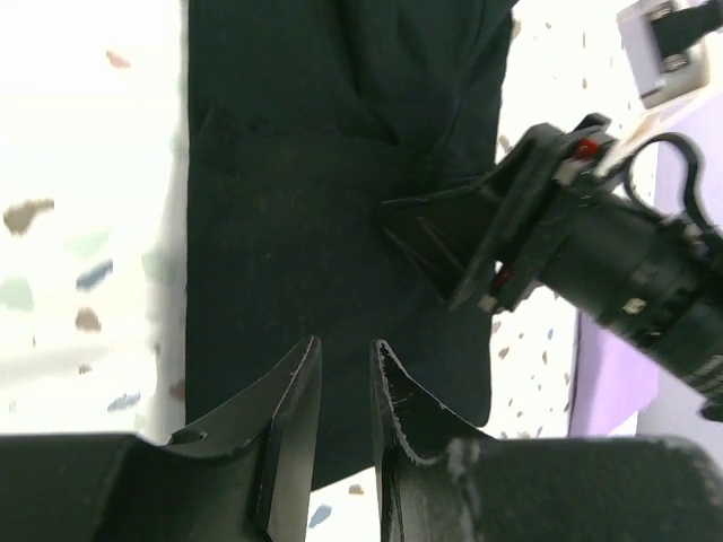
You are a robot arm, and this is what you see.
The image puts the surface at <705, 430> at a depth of 651mm.
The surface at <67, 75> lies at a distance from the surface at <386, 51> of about 166mm.
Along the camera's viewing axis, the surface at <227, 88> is 214mm out.
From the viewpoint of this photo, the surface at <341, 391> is 272mm away.
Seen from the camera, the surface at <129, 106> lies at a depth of 192mm.
